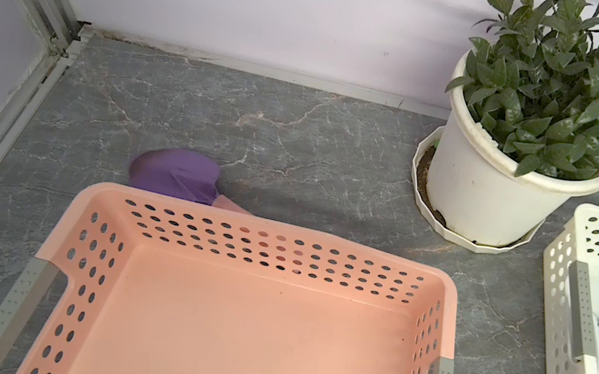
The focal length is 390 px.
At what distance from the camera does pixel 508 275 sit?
0.389m

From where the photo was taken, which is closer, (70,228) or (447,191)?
(70,228)

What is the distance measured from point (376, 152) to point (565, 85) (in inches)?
8.60

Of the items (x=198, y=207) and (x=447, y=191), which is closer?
(x=198, y=207)

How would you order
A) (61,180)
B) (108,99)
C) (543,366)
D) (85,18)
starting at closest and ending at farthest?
(543,366) < (61,180) < (108,99) < (85,18)

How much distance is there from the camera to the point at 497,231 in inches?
14.57

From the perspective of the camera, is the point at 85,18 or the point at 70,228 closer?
the point at 70,228

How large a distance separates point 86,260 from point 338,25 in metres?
0.352

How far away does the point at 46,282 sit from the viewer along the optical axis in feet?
0.996

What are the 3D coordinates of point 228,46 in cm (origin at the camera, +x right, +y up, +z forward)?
(-8.5, 16.8, 55.2)

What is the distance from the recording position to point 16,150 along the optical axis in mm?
455

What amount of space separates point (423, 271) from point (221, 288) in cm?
18.6

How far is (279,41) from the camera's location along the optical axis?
20.78 inches

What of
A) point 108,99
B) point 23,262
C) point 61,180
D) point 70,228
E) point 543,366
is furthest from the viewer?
point 108,99

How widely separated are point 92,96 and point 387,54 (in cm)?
34.2

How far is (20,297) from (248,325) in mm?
156

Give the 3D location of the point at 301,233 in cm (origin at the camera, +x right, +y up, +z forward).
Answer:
(0.4, -3.6, 32.2)

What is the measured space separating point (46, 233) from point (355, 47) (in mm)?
375

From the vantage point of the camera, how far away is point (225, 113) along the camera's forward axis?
49.2 cm

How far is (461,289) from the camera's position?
381 mm

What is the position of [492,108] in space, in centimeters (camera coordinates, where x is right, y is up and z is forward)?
(16.1, 6.2, 30.7)

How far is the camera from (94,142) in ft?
1.519

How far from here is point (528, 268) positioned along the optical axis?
0.393 meters
